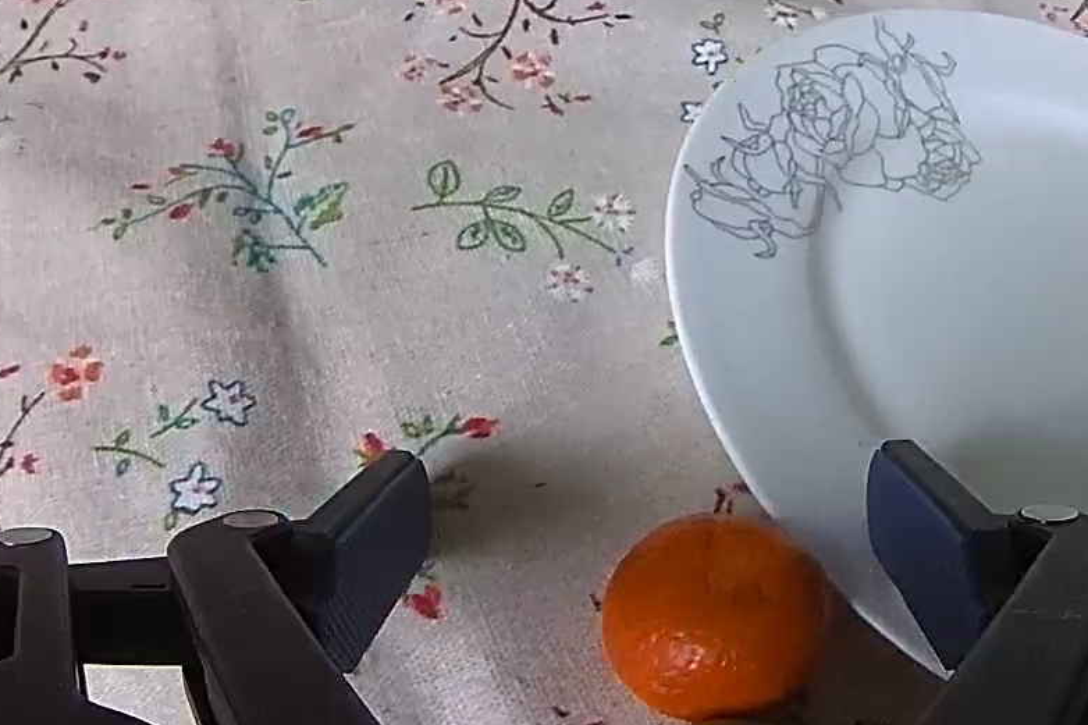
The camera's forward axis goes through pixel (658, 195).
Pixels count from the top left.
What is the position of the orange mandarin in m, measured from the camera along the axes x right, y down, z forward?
0.009, 0.057, 0.141
